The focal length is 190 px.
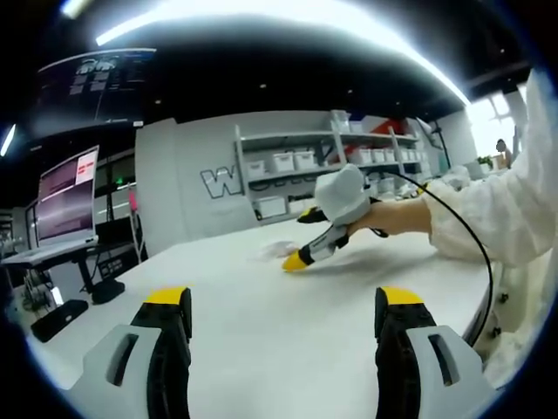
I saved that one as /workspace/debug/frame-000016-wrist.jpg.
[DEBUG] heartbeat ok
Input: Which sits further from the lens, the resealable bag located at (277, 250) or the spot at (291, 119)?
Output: spot at (291, 119)
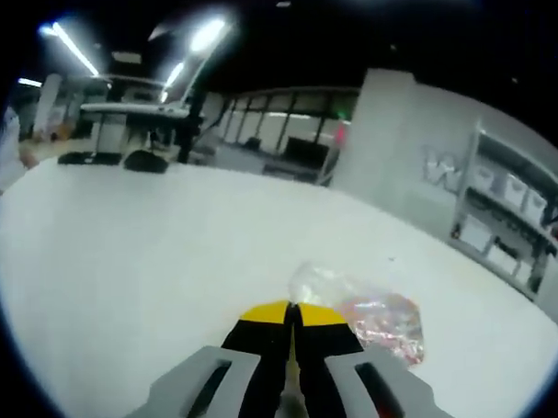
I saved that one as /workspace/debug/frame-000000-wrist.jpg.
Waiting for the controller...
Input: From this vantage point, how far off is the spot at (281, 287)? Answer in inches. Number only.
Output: 6.0
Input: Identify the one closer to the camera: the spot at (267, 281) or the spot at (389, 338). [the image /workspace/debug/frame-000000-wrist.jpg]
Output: spot at (389, 338)
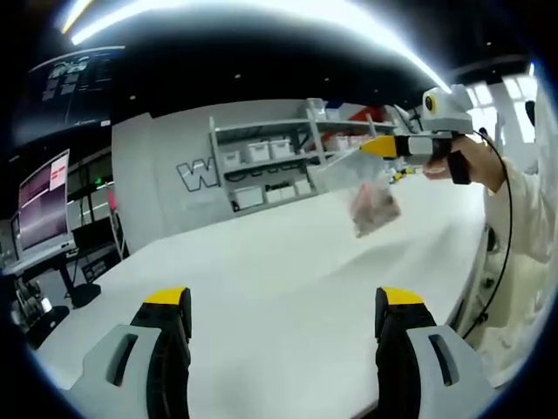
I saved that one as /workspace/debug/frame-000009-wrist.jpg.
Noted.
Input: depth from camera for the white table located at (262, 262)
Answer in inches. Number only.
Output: 12.7
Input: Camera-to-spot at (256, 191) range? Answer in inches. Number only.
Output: 105.8
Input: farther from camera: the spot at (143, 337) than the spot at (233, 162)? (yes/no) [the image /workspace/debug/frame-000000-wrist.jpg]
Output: no
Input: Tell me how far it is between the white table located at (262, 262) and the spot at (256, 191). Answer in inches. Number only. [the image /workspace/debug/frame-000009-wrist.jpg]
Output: 95.1
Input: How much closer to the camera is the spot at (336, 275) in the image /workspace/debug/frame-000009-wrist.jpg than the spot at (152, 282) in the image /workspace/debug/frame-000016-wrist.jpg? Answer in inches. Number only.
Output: 5.2
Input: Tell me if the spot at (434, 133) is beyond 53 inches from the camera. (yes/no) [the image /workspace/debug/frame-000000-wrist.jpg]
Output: yes
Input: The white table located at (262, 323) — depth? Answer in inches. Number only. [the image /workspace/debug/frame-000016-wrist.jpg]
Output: 6.9
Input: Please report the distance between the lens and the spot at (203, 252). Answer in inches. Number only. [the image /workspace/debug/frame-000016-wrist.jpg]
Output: 25.6
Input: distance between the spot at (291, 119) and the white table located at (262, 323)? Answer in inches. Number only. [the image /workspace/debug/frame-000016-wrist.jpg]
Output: 138.5
